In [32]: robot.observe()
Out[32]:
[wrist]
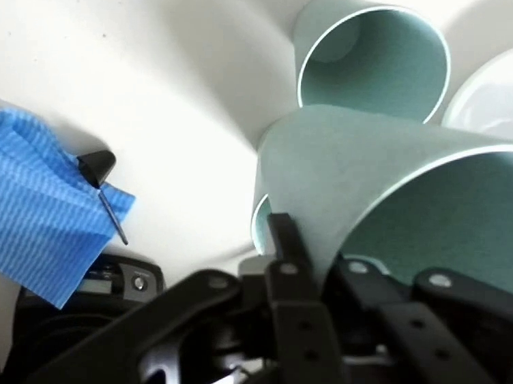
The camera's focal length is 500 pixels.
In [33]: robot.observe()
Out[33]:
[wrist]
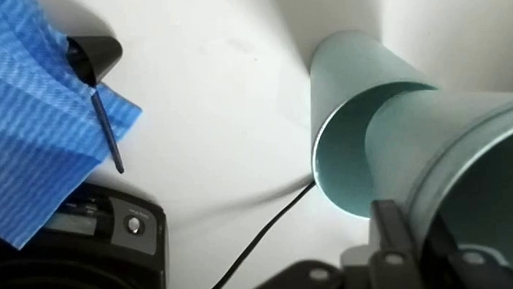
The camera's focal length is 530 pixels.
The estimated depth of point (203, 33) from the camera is 37.8 centimetres.
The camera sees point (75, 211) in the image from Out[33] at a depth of 41.4 centimetres.
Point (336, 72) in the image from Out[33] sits 30.3 centimetres from the camera.
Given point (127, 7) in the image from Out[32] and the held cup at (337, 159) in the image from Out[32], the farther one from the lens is point (127, 7) in the image from Out[32].
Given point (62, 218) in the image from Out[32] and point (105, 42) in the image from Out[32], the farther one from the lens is point (62, 218) in the image from Out[32].
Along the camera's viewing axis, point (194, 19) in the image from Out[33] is 37.4 centimetres out.
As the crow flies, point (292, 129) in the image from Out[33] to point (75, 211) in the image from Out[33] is 17.5 centimetres.
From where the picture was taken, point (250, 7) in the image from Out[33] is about 37.0 centimetres away.
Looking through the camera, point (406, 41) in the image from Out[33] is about 38.5 centimetres away.
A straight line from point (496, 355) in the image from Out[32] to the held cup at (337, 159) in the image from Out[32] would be 8.0 centimetres long.
